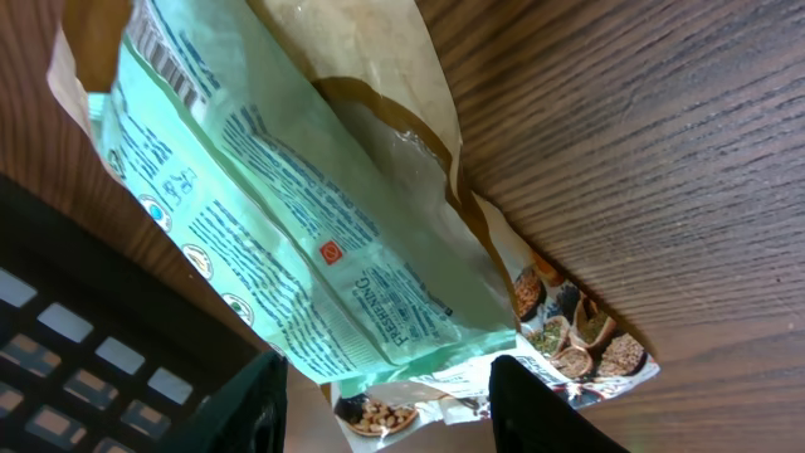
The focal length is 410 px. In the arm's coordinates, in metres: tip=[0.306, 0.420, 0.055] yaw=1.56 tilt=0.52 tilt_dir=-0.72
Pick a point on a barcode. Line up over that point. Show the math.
Barcode: pixel (146, 37)
Spot straight below the gripper: (415, 329)
Offset right in the image ≈ -0.068 m
Offset up in the image ≈ 0.057 m
Image right, in the arm's axes = (cos(yaw), sin(yaw)) = (cos(1.56), sin(1.56)) = (0.011, 1.000)
Image up, in the arm's axes = (-sin(yaw), cos(yaw)) = (-1.000, 0.011)
Move = offset right * image right + offset up * image up = -0.068 * (0.011, 1.000) + 0.057 * (-1.000, 0.011) = (-0.058, -0.067) m
Goal = tip + move = (0.306, 0.420) + (-0.058, -0.067) = (0.248, 0.353) m
Distance to move = sqrt((-0.058)^2 + (-0.067)^2) = 0.089 m
Already lined up (within 0.02 m)? 0.089 >= 0.02, so no
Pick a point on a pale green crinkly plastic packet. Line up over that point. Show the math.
Pale green crinkly plastic packet: pixel (228, 146)
Spot straight below the gripper: (415, 329)
Offset right in the image ≈ -0.048 m
Offset up in the image ≈ 0.038 m
Image right, in the arm's axes = (cos(yaw), sin(yaw)) = (cos(1.56), sin(1.56)) = (0.011, 1.000)
Image up, in the arm's axes = (-sin(yaw), cos(yaw)) = (-1.000, 0.011)
Move = offset right * image right + offset up * image up = -0.048 * (0.011, 1.000) + 0.038 * (-1.000, 0.011) = (-0.039, -0.048) m
Goal = tip + move = (0.306, 0.420) + (-0.039, -0.048) = (0.267, 0.372) m
Distance to move = sqrt((-0.039)^2 + (-0.048)^2) = 0.062 m
Already lined up (within 0.02 m)? 0.062 >= 0.02, so no
